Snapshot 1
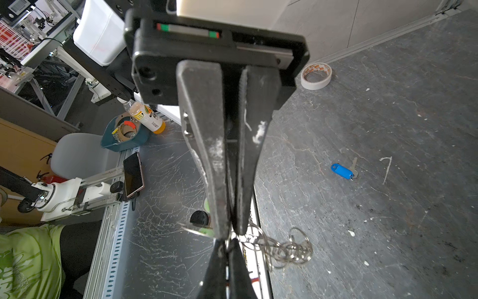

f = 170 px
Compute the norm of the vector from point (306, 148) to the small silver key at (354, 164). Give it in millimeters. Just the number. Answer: 115
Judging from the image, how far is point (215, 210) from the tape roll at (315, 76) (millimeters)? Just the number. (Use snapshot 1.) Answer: 624
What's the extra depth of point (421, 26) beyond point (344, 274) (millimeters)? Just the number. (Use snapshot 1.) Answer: 175
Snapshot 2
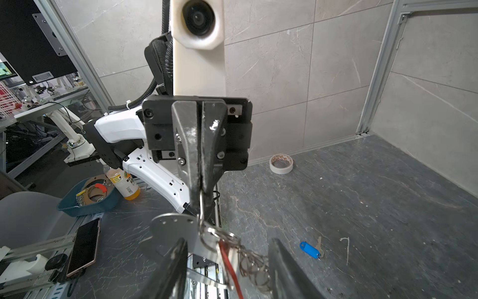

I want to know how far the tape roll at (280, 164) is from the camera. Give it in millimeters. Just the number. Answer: 689
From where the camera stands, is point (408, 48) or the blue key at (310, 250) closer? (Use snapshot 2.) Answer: blue key at (310, 250)
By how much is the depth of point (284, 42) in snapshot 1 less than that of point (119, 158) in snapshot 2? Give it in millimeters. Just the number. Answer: 323
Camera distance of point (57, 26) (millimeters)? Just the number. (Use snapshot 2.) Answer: 462
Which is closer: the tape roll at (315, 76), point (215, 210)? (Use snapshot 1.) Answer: point (215, 210)
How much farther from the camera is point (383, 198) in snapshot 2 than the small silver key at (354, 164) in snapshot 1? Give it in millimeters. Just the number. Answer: 90
